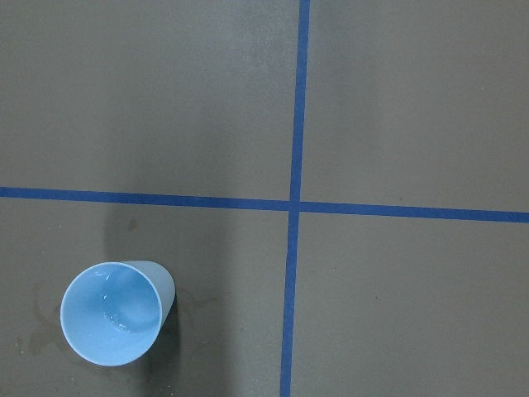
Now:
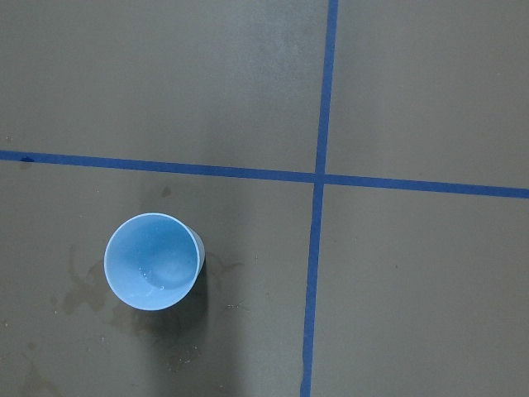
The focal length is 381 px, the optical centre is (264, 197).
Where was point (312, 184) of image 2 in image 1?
[286, 213]
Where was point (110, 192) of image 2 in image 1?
[73, 226]
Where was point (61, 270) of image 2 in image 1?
[25, 309]
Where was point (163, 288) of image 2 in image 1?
[129, 332]
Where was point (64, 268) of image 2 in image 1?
[29, 307]
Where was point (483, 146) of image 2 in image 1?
[467, 168]
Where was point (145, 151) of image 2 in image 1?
[109, 182]
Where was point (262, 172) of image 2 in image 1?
[233, 201]
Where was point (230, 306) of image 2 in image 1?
[203, 343]
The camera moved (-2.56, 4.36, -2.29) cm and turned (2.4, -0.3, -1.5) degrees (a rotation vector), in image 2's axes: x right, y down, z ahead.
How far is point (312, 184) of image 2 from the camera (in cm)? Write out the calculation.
Same point in image 1: (286, 213)
Lens distortion: small
Corrected for the turn = (286, 213) rotated by (-2.4, 0.3, 1.5) degrees = (287, 230)
Shift in y = 230 - 184 = 46 px
Pixels from centre = 230 - 197 = 33 px
Depth = (focal length * move down - pixels from centre * move ahead) / shift = (381 * 4.36 - 33 * (-2.29)) / 46 = (1661.16 - (-75.57)) / 46 = 1736.73 / 46 = 37.8 cm
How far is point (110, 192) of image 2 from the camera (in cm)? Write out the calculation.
Same point in image 1: (73, 226)
Lens distortion: small
Corrected for the turn = (73, 226) rotated by (-2.4, 0.3, 1.5) degrees = (74, 237)
Shift in y = 237 - 192 = 45 px
Pixels from centre = 237 - 197 = 40 px
Depth = (focal length * move down - pixels from centre * move ahead) / shift = (381 * 4.36 - 40 * (-2.29)) / 45 = (1661.16 - (-91.6)) / 45 = 1752.76 / 45 = 39.0 cm
